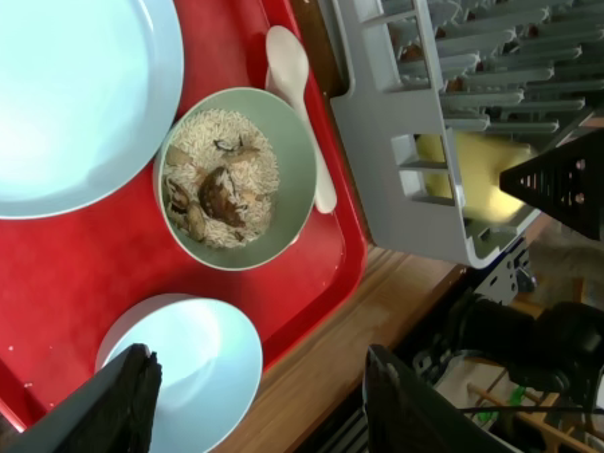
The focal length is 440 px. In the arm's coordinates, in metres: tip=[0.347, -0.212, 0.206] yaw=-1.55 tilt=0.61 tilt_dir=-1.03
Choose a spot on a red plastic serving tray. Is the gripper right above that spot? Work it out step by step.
Red plastic serving tray: pixel (16, 310)
Where the gripper would land: (85, 215)
Gap right in the picture ≈ -0.044 m
Gap up in the picture ≈ -0.056 m
Picture right, in the arm's axes = (cos(yaw), sin(yaw)) = (cos(-1.55), sin(-1.55)) = (0.021, -1.000)
Picture up, in the arm's axes = (-sin(yaw), cos(yaw)) = (1.000, 0.021)
Move = gap right × picture right + gap up × picture up = -0.044 × (0.021, -1.000) + (-0.056) × (1.000, 0.021) = (-0.057, 0.043) m
New position = tip + move = (0.347, -0.212) + (-0.057, 0.043) = (0.290, -0.169) m
Distance to move = √((-0.057)² + 0.043²) = 0.071 m
Lined up (within 0.02 m)? 0.071 ≥ 0.02, so no
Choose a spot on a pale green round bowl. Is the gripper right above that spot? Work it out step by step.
Pale green round bowl: pixel (274, 117)
Where the gripper would land: (85, 215)
Gap right in the picture ≈ 0.124 m
Gap up in the picture ≈ 0.064 m
Picture right, in the arm's axes = (cos(yaw), sin(yaw)) = (cos(-1.55), sin(-1.55)) = (0.021, -1.000)
Picture up, in the arm's axes = (-sin(yaw), cos(yaw)) = (1.000, 0.021)
Move = gap right × picture right + gap up × picture up = 0.124 × (0.021, -1.000) + 0.064 × (1.000, 0.021) = (0.067, -0.123) m
New position = tip + move = (0.347, -0.212) + (0.067, -0.123) = (0.414, -0.335) m
Distance to move = √(0.067² + (-0.123)²) = 0.140 m
Lined up (within 0.02 m)? 0.140 ≥ 0.02, so no
